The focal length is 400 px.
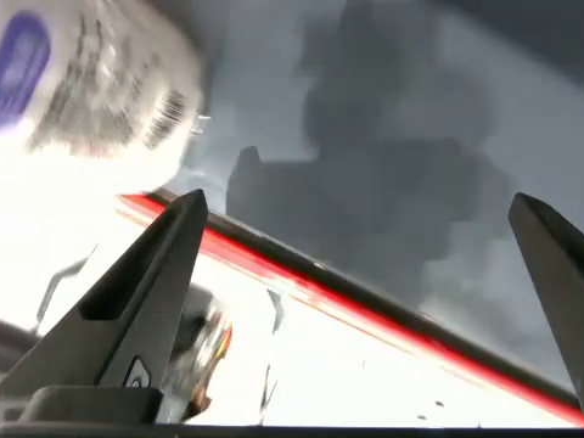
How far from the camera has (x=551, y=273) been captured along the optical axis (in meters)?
0.099

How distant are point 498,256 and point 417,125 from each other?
0.255ft

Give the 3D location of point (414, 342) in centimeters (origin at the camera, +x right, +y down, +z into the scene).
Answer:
(6.2, 6.3, 19.9)

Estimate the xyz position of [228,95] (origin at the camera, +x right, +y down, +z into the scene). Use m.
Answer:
(-0.031, -0.060, 0.198)

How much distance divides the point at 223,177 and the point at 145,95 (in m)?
0.065

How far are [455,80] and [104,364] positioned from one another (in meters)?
0.190

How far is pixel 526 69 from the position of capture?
19.1 centimetres

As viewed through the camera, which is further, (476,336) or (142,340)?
(476,336)

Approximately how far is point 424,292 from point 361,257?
3.7 centimetres

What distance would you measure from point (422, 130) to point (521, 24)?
0.239 feet

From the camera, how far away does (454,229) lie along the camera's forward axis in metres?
0.196

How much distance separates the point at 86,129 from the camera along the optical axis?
0.398ft

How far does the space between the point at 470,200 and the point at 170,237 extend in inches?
5.97

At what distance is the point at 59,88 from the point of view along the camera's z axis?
0.345ft

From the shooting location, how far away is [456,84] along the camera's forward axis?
0.192 m

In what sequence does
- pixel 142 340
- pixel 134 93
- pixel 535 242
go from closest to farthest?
pixel 142 340
pixel 535 242
pixel 134 93

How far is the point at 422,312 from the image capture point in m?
0.198

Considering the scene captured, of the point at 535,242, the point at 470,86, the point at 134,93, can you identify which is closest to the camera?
the point at 535,242

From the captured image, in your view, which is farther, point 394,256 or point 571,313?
point 394,256

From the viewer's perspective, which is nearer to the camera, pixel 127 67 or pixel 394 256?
pixel 127 67

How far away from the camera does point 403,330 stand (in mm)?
199

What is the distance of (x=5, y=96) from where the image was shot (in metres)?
0.094

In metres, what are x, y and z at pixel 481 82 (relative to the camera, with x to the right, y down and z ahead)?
(0.094, -0.068, 0.192)
